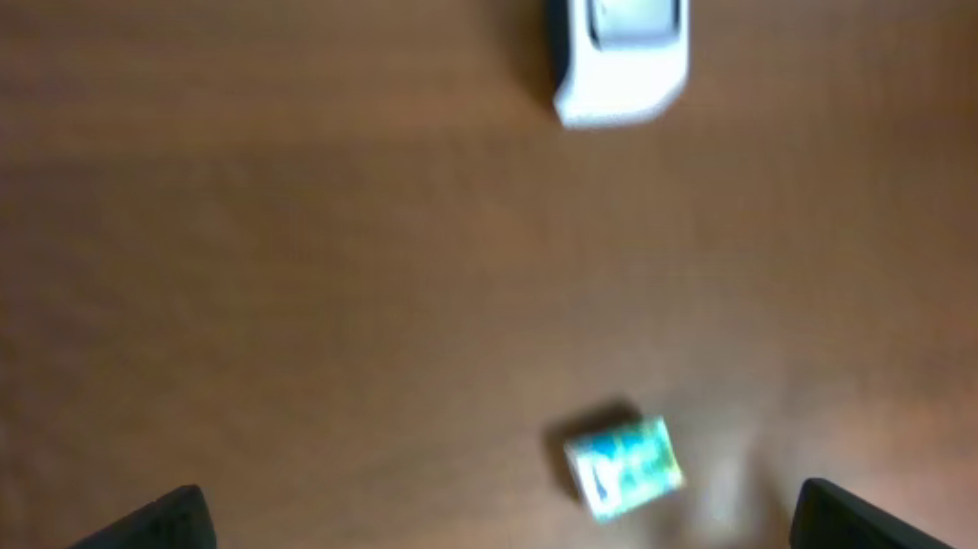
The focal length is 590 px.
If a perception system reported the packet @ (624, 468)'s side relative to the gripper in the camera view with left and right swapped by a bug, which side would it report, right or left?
left

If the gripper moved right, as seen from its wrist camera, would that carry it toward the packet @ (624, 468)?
yes

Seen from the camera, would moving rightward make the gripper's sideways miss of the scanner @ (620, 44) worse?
no

